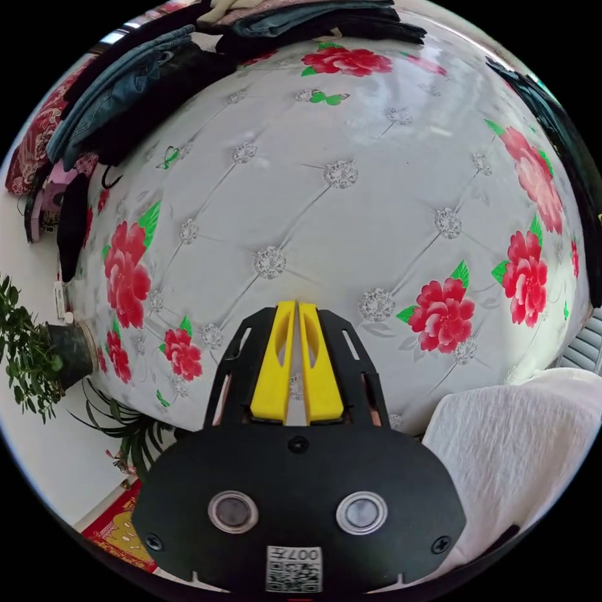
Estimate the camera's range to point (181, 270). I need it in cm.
Roughly 18.9 cm from the viewpoint.
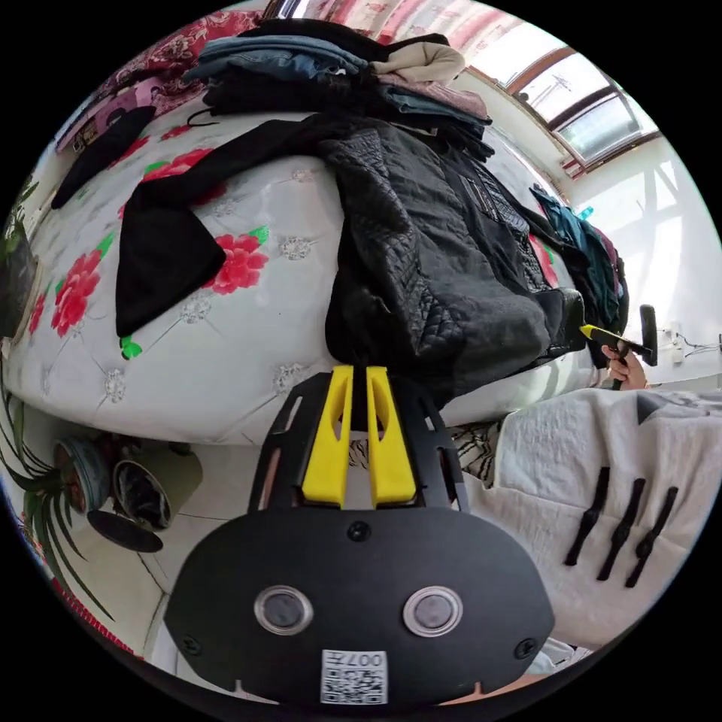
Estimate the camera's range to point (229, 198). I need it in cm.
Roughly 16.6 cm from the viewpoint.
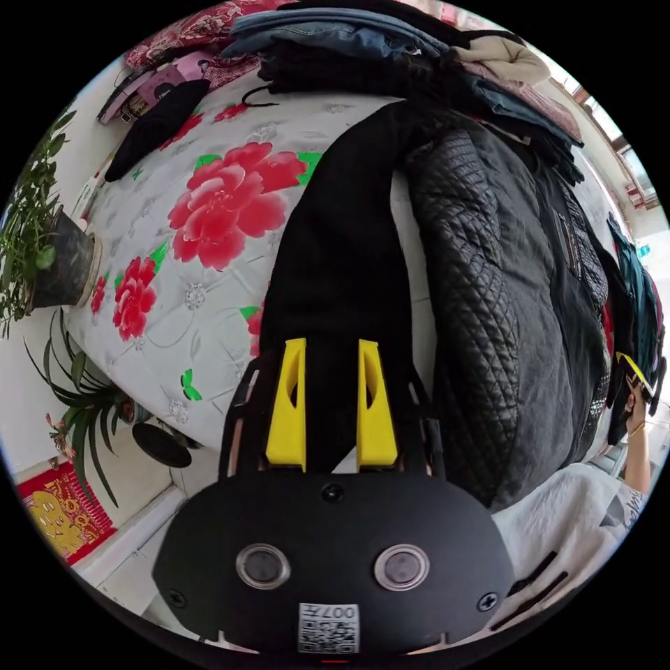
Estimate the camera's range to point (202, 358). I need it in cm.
Roughly 17.3 cm from the viewpoint.
